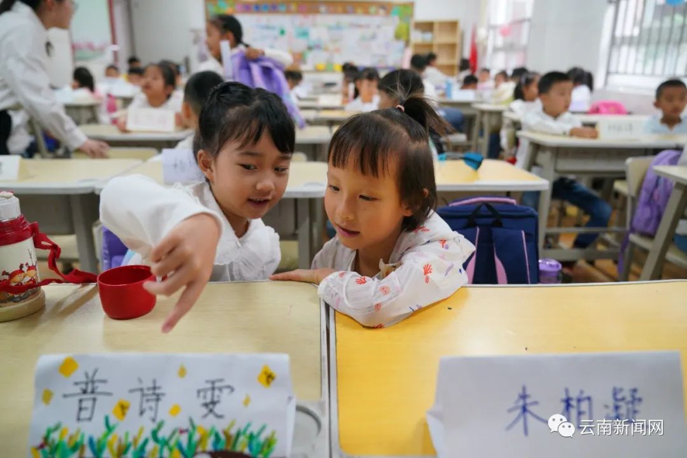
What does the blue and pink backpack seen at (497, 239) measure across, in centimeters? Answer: 28.3cm
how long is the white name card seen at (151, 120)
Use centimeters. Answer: 28.0cm
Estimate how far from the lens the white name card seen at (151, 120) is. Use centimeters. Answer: 364.0cm
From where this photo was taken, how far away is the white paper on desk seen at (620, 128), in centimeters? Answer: 337.1cm
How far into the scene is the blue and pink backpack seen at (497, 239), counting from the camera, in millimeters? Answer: 1976mm
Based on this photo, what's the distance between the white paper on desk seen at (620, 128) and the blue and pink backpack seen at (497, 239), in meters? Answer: 1.805m
